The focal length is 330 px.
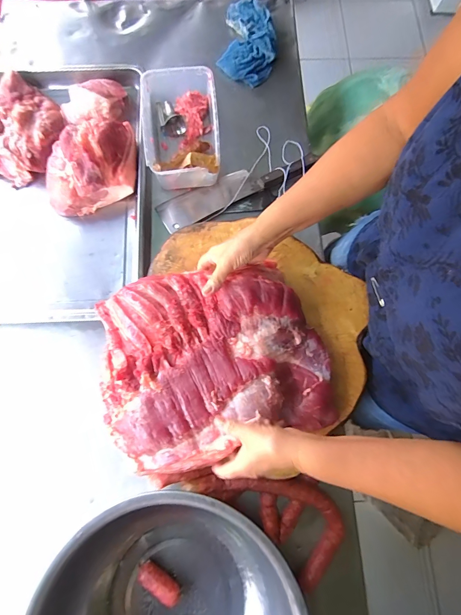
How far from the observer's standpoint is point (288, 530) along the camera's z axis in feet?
1.840

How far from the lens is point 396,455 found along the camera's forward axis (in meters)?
0.363

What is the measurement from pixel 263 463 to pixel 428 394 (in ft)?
0.661

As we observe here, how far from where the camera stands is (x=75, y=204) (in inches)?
25.64

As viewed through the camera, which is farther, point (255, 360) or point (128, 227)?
point (128, 227)

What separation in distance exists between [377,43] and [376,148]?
1.916 m

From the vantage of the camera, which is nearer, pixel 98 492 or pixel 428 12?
pixel 98 492

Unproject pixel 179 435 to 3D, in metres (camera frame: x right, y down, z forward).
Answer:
(-0.074, 0.183, 0.479)

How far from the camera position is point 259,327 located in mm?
512

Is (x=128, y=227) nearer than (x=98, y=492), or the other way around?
(x=98, y=492)

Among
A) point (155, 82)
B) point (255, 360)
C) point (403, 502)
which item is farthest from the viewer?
point (155, 82)

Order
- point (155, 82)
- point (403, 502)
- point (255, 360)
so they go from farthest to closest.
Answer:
point (155, 82), point (255, 360), point (403, 502)

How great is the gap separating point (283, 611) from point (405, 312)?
1.524 ft

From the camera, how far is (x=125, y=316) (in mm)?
530

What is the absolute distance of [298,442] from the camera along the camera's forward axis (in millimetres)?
398

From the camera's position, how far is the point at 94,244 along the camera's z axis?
683 mm

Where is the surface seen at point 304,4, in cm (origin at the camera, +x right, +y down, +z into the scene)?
(39.4, -162.1, 168.5)

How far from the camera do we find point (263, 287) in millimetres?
503

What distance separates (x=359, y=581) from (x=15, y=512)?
0.582 m

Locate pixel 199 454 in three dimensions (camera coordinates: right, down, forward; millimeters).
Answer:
(-45, 214, 488)

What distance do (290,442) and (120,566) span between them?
1.315ft

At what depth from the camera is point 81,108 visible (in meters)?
0.692

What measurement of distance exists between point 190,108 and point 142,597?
93.0 cm
